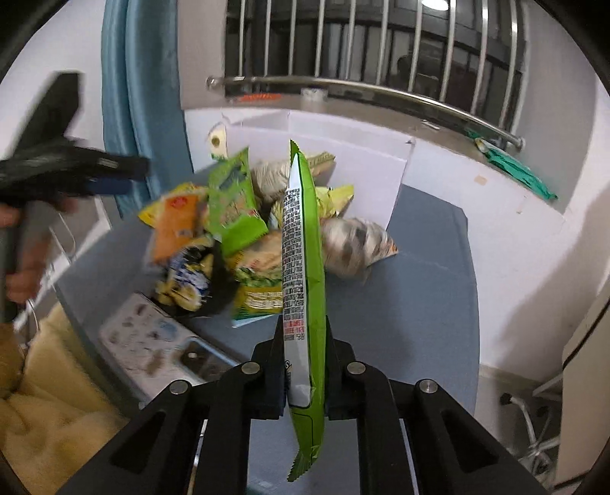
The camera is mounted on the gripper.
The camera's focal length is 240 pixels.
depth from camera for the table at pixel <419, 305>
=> About 24.1 cm
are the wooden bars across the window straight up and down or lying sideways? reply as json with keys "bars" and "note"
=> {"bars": "mostly upright", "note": "they look like shiny metal, not wood"}
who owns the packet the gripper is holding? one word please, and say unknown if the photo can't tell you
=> unknown
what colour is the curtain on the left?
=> greyish blue
